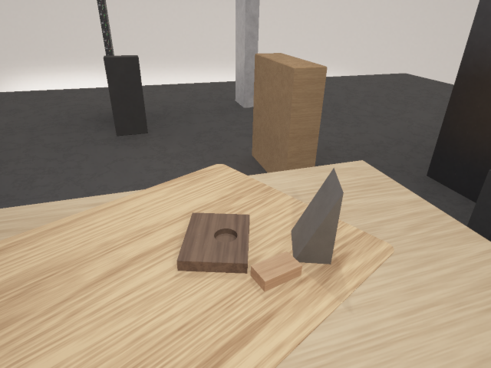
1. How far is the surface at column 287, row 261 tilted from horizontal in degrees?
Approximately 0°
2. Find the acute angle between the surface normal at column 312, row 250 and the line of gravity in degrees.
Approximately 90°
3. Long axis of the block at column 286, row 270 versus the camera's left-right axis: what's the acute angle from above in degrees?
Approximately 31°
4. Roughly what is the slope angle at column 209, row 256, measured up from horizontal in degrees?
Approximately 0°
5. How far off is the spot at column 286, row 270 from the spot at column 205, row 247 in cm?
Approximately 10 centimeters
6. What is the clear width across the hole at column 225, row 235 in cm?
Approximately 3 centimeters
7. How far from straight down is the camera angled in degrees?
Approximately 62°
